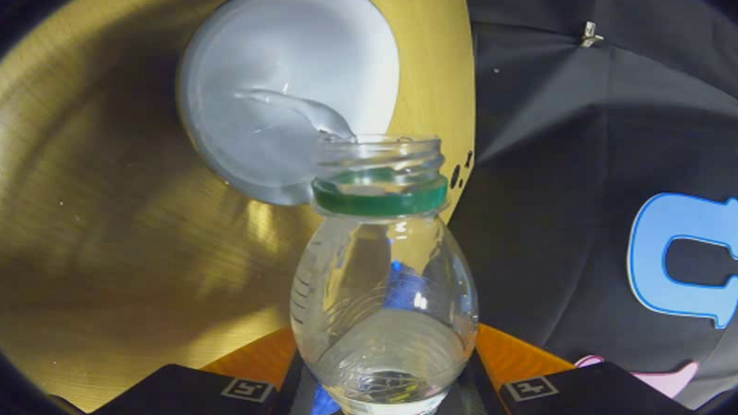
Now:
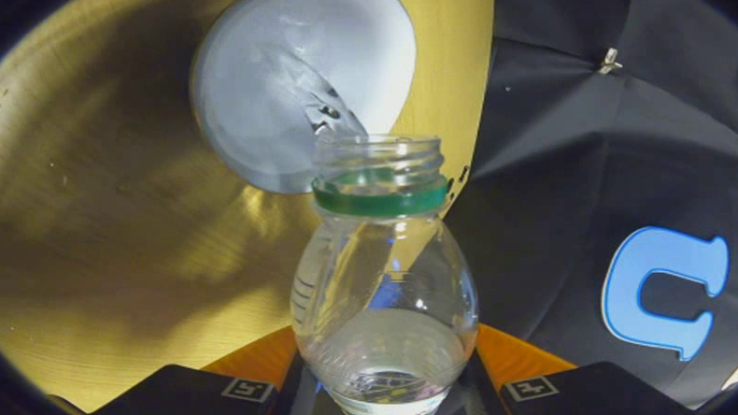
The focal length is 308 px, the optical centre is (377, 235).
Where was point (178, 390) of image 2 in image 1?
on the gripper
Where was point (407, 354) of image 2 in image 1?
moved
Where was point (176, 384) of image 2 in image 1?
on the gripper
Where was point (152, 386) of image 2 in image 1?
on the gripper
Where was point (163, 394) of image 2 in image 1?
on the gripper
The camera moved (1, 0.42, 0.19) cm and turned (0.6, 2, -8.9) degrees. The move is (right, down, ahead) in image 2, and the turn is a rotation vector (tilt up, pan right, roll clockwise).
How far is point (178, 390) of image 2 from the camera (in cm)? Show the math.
In image 1: it moves with the camera, so can't triangulate
Depth: about 6.5 cm
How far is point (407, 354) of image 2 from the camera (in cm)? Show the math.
In image 1: it moved, so can't triangulate
Depth: about 8.8 cm
